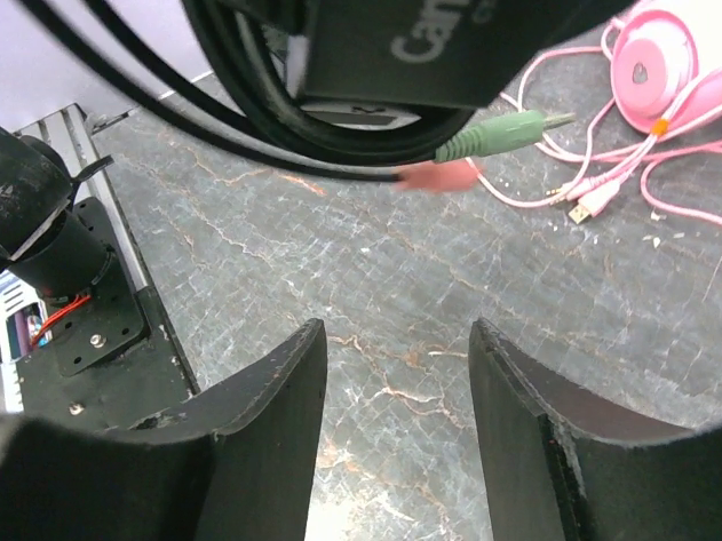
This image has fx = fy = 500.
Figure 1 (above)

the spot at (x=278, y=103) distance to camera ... 8 cm
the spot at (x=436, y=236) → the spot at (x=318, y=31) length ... 34 cm
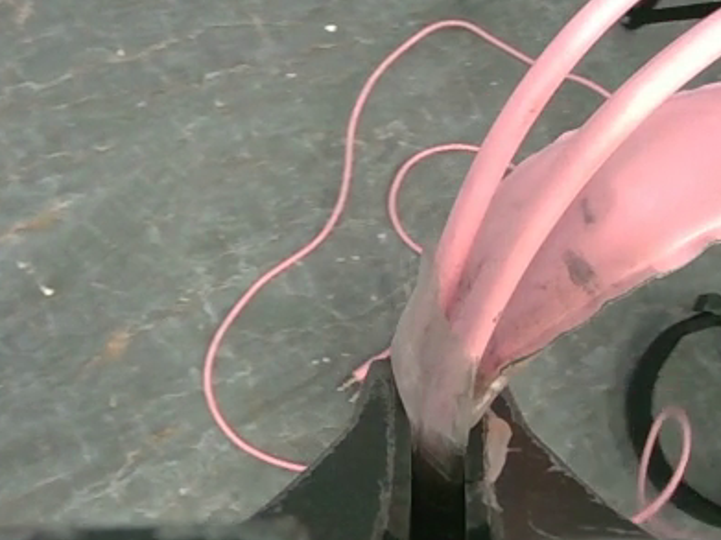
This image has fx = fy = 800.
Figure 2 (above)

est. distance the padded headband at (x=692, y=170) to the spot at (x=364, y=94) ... 53 cm
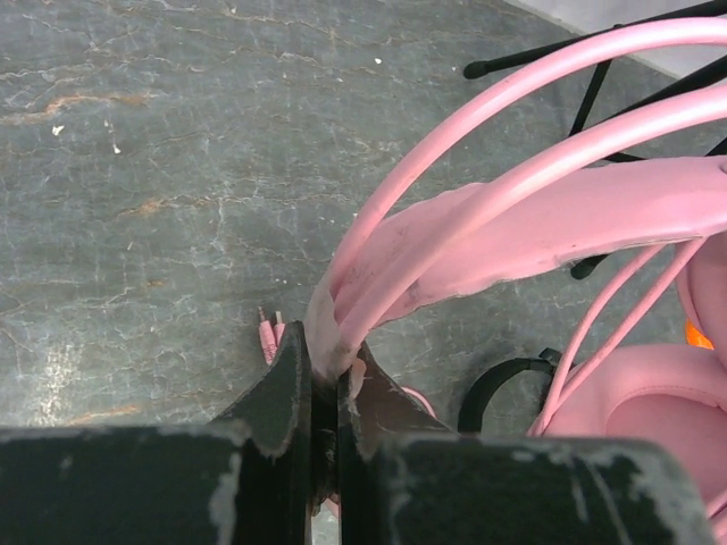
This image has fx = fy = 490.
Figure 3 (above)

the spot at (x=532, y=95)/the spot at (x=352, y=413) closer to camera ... The spot at (x=352, y=413)
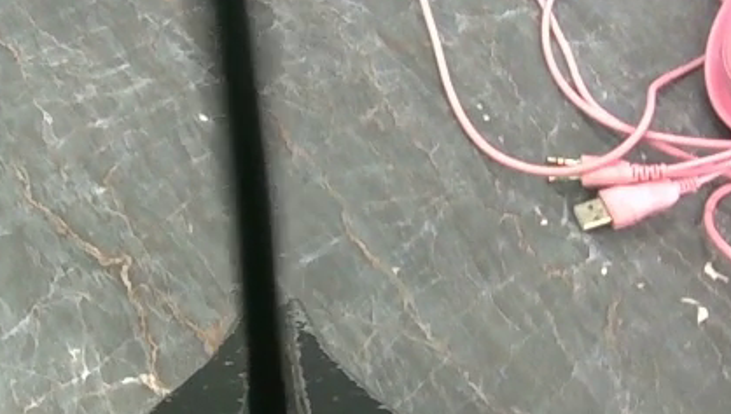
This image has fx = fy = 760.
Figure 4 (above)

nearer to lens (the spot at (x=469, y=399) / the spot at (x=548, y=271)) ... The spot at (x=469, y=399)
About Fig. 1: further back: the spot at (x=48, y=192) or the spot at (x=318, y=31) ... The spot at (x=48, y=192)
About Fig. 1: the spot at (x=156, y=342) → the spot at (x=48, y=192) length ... 13 cm
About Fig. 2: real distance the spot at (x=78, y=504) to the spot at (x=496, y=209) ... 46 cm
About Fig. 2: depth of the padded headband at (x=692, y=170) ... 11 cm
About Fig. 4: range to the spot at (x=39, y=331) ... 25 cm
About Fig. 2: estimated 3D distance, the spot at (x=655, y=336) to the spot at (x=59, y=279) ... 42 cm
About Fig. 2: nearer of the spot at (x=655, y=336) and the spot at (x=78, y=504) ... The spot at (x=78, y=504)
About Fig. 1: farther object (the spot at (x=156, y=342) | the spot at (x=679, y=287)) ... The spot at (x=156, y=342)
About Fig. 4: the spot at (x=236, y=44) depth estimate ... 35 cm
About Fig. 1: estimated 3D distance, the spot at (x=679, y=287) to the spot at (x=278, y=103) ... 34 cm
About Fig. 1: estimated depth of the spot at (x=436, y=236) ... 40 cm
